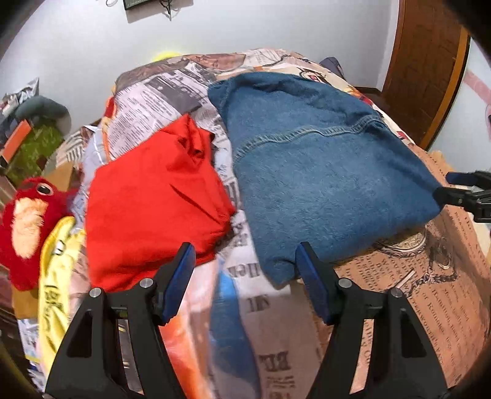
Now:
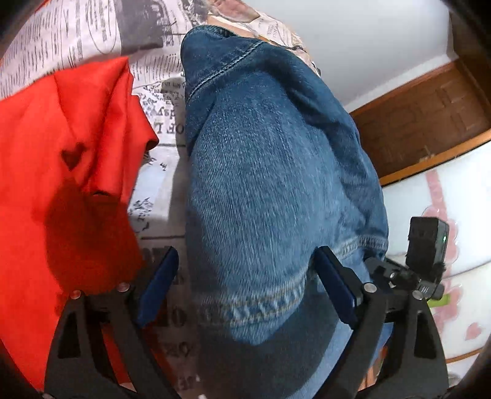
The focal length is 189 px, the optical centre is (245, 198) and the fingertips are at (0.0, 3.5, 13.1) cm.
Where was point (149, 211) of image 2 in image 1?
[225, 170]
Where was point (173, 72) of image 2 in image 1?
[216, 115]
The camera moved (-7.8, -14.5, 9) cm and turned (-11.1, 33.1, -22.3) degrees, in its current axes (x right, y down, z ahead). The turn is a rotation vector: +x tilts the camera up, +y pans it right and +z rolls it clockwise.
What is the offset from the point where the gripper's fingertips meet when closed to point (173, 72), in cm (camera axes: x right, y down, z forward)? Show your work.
Match in image 1: (216, 115)
Lens distortion: too large to triangulate
Estimated depth ≈ 18.0 cm
Right of the camera ≈ -8.8 cm
Down from the camera ≈ -15.4 cm
Offset = (right, down, depth) − fingertips = (-8.8, -15.4, 18.0) − (0.0, 3.5, 13.1) = (-8.8, -18.9, 4.9) cm
Between the fingers? no
